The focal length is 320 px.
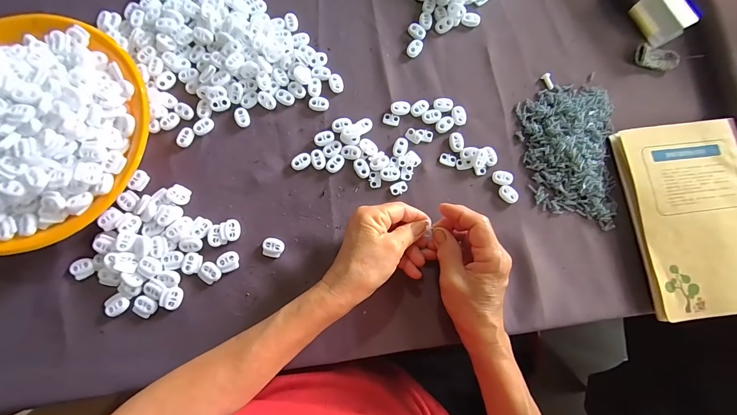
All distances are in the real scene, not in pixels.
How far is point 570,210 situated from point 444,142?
160 mm

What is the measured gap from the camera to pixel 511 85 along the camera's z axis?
1.251 ft

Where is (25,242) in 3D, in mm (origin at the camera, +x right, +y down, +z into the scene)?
(-321, 33, 295)

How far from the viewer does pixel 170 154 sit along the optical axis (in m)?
0.349

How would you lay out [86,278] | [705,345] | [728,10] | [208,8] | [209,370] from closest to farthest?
[209,370]
[86,278]
[208,8]
[728,10]
[705,345]

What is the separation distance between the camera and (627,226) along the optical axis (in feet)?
1.148

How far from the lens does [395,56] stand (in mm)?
378

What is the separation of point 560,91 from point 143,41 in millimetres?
490

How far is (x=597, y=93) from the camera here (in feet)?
1.235

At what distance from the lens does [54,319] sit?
31.9 cm

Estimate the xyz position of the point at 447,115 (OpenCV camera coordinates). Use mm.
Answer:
(91, -107, 365)

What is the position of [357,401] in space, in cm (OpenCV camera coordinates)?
(-1.1, 18.8, 30.6)

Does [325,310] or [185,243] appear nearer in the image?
[325,310]

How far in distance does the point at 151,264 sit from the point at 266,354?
0.163 metres

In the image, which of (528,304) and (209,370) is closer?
(209,370)

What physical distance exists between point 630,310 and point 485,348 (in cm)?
19.2

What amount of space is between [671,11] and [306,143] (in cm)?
45.5

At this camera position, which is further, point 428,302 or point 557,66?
point 557,66

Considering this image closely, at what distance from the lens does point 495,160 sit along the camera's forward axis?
0.355m

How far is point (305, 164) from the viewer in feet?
1.144

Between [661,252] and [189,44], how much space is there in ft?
1.878

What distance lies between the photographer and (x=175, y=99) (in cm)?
35.8

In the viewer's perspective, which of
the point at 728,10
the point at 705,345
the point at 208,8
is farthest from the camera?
the point at 705,345
